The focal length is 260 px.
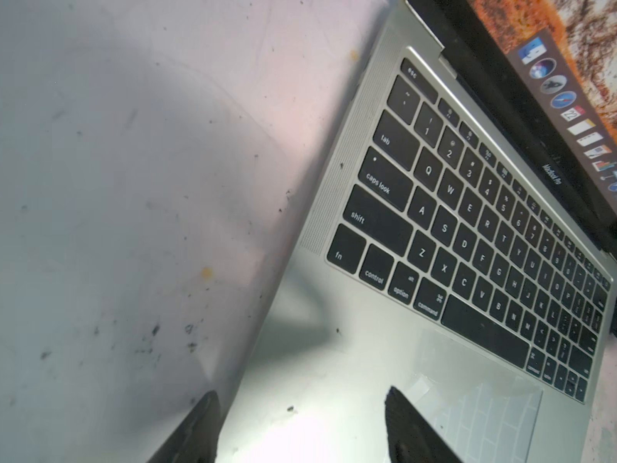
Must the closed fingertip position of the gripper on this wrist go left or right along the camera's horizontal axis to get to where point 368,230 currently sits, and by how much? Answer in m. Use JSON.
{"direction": "right", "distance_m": 0.029}

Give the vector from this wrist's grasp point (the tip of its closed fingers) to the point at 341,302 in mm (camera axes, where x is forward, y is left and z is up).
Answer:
(22, -16, 26)

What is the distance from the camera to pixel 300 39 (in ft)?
0.384

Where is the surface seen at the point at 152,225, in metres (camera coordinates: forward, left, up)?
(0.091, 0.055, 0.002)

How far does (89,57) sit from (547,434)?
13.62 inches

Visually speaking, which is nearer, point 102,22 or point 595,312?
point 102,22

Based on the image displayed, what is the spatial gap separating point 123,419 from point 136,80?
0.108 meters

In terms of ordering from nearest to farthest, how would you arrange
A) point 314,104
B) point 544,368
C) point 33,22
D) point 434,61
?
point 33,22 < point 314,104 < point 434,61 < point 544,368

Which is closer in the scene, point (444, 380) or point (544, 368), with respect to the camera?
point (444, 380)

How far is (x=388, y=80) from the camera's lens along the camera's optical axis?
0.419ft

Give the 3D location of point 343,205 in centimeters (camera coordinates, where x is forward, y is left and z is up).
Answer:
(11.6, -1.5, 1.0)

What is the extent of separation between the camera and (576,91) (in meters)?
0.143

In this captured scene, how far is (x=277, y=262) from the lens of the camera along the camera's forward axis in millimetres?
108

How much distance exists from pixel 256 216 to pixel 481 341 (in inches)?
6.13

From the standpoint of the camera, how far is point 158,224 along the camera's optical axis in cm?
9.1

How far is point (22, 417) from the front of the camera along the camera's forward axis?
7.3cm

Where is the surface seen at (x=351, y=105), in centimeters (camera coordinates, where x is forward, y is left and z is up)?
(12.1, -1.9, 5.2)

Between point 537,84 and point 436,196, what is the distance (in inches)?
2.99

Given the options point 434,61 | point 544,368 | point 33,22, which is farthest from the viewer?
point 544,368

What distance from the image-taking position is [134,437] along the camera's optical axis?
82 millimetres

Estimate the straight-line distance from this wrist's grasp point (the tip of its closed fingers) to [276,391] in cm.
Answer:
1.3

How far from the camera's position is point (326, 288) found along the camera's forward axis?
11.1cm

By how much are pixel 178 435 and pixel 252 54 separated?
0.126 meters

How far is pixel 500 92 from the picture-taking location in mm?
151

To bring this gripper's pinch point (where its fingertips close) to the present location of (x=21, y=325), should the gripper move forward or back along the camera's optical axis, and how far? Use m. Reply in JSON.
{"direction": "back", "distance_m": 0.017}

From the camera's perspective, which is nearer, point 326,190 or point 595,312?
point 326,190

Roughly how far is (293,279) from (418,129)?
0.095 metres
